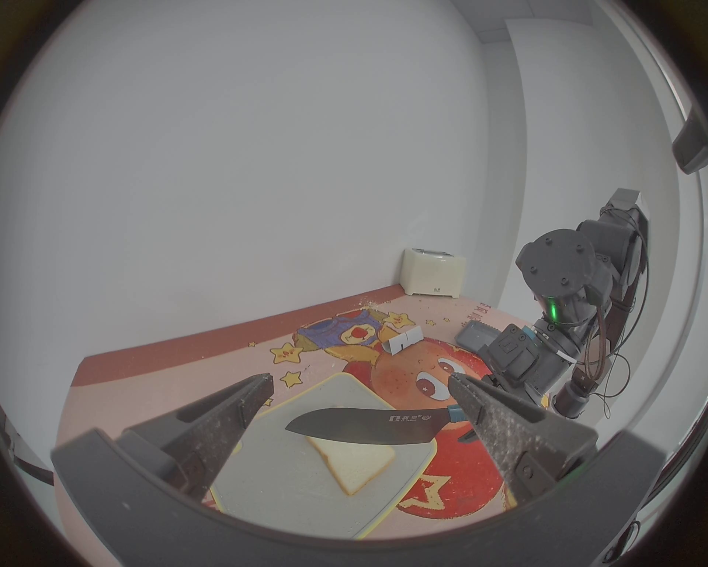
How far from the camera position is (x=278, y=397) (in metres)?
0.26

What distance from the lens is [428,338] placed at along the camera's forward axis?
450 millimetres

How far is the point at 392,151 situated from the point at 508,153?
1170 millimetres

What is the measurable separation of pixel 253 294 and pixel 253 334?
0.320 ft

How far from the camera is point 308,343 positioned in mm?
400

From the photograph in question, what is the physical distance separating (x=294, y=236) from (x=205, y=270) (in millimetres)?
223

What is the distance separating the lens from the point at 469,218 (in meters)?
1.10

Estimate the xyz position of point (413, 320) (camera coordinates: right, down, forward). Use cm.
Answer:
(16.4, 10.5, 53.2)

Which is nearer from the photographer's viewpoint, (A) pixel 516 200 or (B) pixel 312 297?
(B) pixel 312 297

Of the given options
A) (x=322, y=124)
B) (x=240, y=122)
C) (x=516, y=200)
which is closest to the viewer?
(x=240, y=122)

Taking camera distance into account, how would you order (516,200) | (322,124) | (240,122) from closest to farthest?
(240,122), (322,124), (516,200)

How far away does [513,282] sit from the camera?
1.08m

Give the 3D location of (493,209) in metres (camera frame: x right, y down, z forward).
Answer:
(1.016, -0.543, 1.187)

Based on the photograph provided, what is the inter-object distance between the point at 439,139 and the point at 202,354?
113.0cm

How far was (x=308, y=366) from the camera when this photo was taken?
0.33 meters

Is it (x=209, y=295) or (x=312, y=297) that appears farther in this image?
(x=312, y=297)

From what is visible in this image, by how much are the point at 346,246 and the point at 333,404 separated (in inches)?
17.02

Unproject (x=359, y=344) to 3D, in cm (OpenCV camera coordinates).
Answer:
(0.8, 13.4, 41.2)

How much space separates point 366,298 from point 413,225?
372mm

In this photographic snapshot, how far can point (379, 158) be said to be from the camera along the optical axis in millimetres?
556

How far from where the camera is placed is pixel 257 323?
17.31 inches

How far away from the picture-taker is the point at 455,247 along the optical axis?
3.502ft

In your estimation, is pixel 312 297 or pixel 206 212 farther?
pixel 312 297
